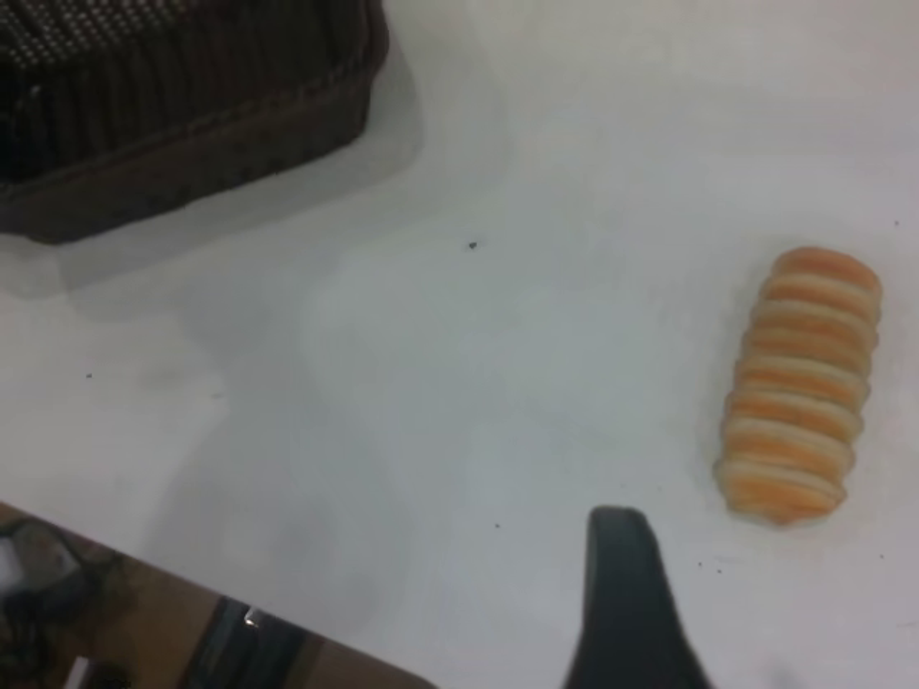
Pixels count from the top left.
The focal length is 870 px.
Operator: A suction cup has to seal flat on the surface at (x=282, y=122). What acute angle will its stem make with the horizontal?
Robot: 18°
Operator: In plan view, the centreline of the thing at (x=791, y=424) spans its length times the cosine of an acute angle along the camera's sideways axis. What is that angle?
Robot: 70°
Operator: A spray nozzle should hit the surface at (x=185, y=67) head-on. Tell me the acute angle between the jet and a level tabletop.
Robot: 82°
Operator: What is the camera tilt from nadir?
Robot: 24°
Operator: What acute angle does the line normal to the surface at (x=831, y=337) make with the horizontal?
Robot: 81°
